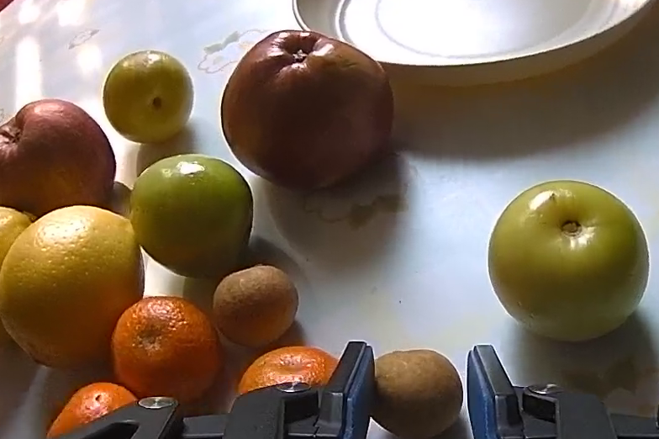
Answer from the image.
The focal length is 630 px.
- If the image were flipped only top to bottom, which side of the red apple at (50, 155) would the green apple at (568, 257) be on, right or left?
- right
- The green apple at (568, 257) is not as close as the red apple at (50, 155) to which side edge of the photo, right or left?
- left
